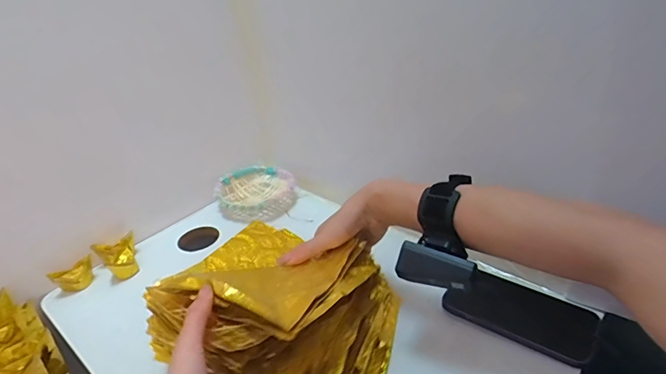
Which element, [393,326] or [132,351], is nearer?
[393,326]

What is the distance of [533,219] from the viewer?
314mm

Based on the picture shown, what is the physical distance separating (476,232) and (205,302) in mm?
225

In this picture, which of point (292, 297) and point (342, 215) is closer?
point (292, 297)

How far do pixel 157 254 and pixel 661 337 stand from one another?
573 millimetres

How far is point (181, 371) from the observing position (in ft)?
0.949

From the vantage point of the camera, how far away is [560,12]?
0.746 ft

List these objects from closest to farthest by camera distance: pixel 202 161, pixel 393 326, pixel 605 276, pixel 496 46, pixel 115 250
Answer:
pixel 605 276
pixel 496 46
pixel 393 326
pixel 115 250
pixel 202 161

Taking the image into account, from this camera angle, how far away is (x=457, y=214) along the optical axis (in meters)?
0.362

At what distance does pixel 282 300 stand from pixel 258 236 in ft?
0.403

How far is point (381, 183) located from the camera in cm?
42.4

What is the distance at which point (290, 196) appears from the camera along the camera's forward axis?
27.83 inches

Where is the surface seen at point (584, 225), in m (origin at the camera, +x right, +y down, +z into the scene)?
(0.173, 0.027, 0.289)

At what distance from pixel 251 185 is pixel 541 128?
490 mm

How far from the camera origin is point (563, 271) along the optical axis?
309 mm

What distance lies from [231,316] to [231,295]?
1.8 cm

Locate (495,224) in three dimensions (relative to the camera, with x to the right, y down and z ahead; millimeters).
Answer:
(129, 30, 335)

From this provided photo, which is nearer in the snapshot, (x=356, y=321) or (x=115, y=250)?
(x=356, y=321)

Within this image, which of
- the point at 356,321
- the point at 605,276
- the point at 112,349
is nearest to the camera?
the point at 605,276

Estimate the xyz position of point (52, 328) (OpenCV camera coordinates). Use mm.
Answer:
(-332, 168, 517)

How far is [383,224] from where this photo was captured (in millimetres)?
437

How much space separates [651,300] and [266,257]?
32.3cm

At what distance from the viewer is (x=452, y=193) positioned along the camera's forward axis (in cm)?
36.8
